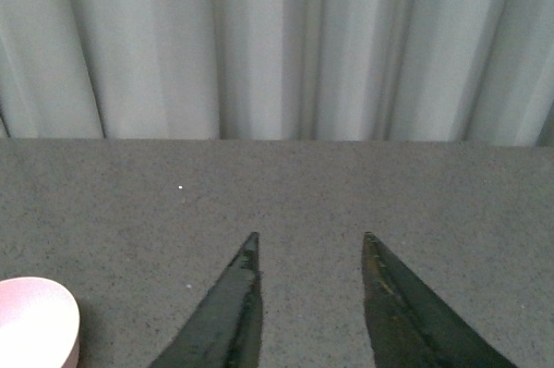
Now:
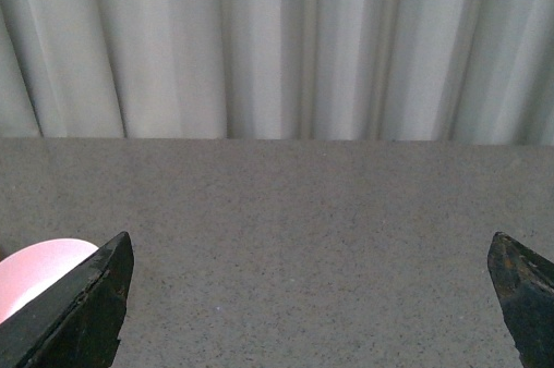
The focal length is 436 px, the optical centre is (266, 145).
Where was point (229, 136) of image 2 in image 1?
[222, 136]
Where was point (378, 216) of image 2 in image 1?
[397, 235]
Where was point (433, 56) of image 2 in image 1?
[455, 47]
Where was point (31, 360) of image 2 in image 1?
on the gripper
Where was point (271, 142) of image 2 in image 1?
[269, 143]
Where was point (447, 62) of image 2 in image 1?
[470, 55]
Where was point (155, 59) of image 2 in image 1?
[136, 50]
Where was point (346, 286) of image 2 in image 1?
[365, 329]
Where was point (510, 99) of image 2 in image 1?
[538, 96]
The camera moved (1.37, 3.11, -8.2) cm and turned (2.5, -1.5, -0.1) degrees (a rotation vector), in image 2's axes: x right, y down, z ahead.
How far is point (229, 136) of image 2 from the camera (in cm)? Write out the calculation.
Match in image 1: (222, 136)
Lens distortion: small
With the camera's turn undone = (222, 136) rotated by (-2.5, 1.5, 0.1) degrees = (234, 155)
Parallax in y = 155 - 136 = 19 px
Pixels from centre = 155 - 145 = 10 px
Depth = (focal length × move down - pixels from centre × move ahead) / parallax = (436 × 3.11 - 10 × (-8.2)) / 19 = (1355.96 - (-82)) / 19 = 1437.96 / 19 = 75.7 cm
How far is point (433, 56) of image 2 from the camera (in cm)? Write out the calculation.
Match in image 1: (455, 47)
Lens distortion: small
With the camera's turn undone = (455, 47) rotated by (-2.5, 1.5, 0.1) degrees = (467, 66)
Parallax in x = 467 - 433 = 34 px
Pixels from centre = 467 - 266 = 201 px
Depth = (focal length × move right - pixels from centre × move ahead) / parallax = (436 × 1.37 - 201 × (-8.2)) / 34 = (597.32 - (-1648.2)) / 34 = 2245.52 / 34 = 66.0 cm
